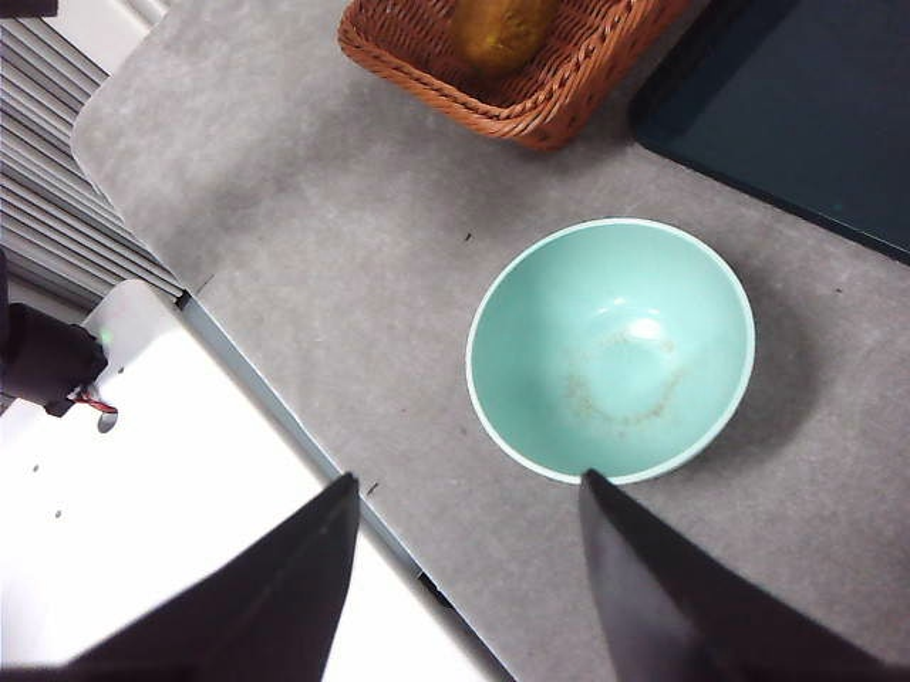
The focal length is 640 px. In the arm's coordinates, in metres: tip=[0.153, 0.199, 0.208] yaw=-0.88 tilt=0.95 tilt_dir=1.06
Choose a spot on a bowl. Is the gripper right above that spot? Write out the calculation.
Bowl: at (612, 350)
Spot straight below the gripper: (663, 596)
Offset right in the picture ≈ -0.007 m
Offset up in the picture ≈ 0.115 m
Picture right, in the arm's axes = (cos(yaw), sin(yaw)) = (cos(-0.88), sin(-0.88)) = (0.637, -0.771)
Picture up, in the arm's axes = (-sin(yaw), cos(yaw)) = (0.771, 0.637)
Move = offset right · picture right + offset up · picture up = -0.007 · (0.637, -0.771) + 0.115 · (0.771, 0.637) = (0.084, 0.079) m
Target = tip + move = (0.153, 0.199) + (0.084, 0.079) = (0.237, 0.278) m
Distance to move = √(0.084² + 0.079²) = 0.115 m
Lined up (within 0.02 m)? 0.115 ≥ 0.02, so no
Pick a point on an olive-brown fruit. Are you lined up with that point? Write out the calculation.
Olive-brown fruit: at (501, 30)
Spot straight below the gripper: (663, 596)
Offset right in the picture ≈ -0.040 m
Offset up in the picture ≈ 0.308 m
Picture right, in the arm's axes = (cos(yaw), sin(yaw)) = (cos(-0.88), sin(-0.88)) = (0.637, -0.771)
Picture up, in the arm's axes = (-sin(yaw), cos(yaw)) = (0.771, 0.637)
Move = offset right · picture right + offset up · picture up = -0.040 · (0.637, -0.771) + 0.308 · (0.771, 0.637) = (0.212, 0.227) m
Target = tip + move = (0.153, 0.199) + (0.212, 0.227) = (0.365, 0.426) m
Distance to move = √(0.212² + 0.227²) = 0.311 m
Lined up (within 0.02 m)? 0.311 ≥ 0.02, so no
